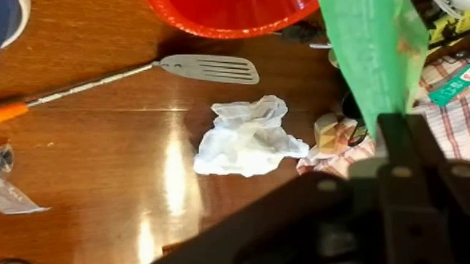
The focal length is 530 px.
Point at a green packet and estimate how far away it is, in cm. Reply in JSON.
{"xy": [376, 30], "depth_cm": 16.0}
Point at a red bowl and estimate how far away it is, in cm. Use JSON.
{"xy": [221, 4], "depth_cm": 41.3}
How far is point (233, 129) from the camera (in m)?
0.595
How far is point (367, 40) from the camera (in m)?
0.162
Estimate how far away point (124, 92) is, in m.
0.503
